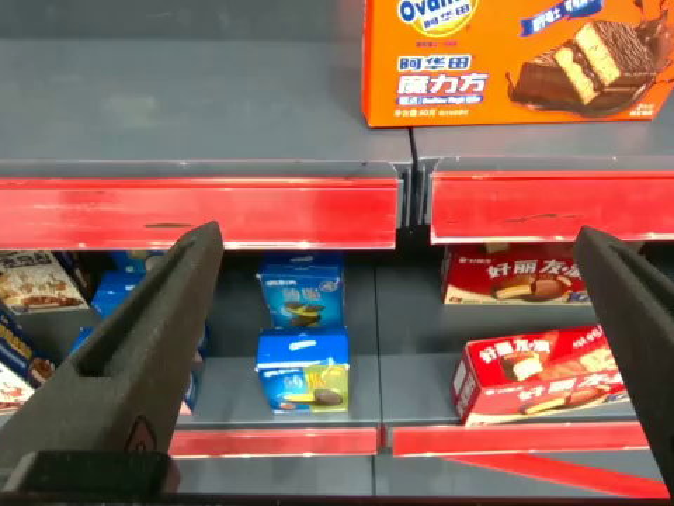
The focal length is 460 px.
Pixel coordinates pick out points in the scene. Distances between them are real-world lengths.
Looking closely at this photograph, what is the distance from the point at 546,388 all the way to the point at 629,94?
34.1 centimetres

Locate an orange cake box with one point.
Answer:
(538, 58)

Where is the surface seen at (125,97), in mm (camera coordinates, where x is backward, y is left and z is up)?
(-294, 131, 97)

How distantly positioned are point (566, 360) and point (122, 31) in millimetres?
513

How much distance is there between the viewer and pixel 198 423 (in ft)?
1.838

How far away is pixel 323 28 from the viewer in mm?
343

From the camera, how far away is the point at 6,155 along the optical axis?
10.30 inches

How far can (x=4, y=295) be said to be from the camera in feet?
2.099

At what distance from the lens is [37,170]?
0.256 metres

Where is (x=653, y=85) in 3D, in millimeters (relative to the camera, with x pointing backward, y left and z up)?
(-241, -176, 94)

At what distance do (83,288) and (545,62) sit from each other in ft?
2.074

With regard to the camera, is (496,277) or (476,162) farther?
(496,277)

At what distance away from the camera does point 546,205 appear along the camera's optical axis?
0.248 meters

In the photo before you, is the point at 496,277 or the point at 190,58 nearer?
the point at 190,58

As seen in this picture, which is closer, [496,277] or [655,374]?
[655,374]

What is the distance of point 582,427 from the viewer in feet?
1.770

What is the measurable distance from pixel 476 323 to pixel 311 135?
450 mm

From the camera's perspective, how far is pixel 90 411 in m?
0.071
